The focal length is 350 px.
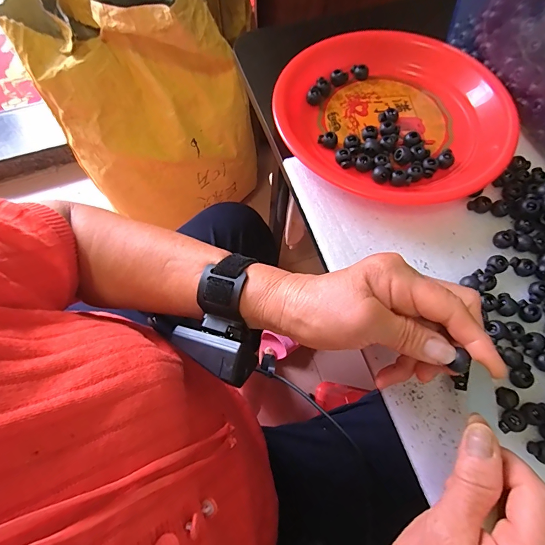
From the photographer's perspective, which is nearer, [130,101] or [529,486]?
[529,486]

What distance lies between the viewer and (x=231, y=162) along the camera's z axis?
0.910 m

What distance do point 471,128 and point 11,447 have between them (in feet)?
1.405

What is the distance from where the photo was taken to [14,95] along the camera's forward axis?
51.85 inches

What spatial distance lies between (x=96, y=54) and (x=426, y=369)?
83.2cm

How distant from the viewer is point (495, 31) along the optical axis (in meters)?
0.362

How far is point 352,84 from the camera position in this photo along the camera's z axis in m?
0.386

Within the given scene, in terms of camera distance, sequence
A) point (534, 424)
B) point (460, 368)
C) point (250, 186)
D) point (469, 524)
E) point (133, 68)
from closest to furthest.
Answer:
point (469, 524)
point (460, 368)
point (534, 424)
point (133, 68)
point (250, 186)

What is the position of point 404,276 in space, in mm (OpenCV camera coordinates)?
(83, 3, 219)

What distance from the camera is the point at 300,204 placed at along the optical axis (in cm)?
32.5

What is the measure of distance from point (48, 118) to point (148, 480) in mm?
1323

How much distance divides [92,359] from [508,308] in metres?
0.310

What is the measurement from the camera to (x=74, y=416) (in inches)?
7.00

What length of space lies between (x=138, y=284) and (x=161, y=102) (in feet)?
2.049

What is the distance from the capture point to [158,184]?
0.874 meters

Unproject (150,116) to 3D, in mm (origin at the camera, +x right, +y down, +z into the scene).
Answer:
(-270, -344, 772)

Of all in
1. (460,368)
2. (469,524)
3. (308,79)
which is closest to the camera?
(469,524)

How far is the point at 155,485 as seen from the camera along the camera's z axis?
193 millimetres

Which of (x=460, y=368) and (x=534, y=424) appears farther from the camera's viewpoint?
(x=534, y=424)

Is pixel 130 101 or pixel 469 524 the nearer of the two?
pixel 469 524

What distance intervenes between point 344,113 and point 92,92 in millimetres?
607

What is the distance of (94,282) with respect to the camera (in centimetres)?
29.5

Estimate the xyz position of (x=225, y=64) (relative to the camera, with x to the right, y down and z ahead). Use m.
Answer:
(-0.099, -0.441, 0.743)
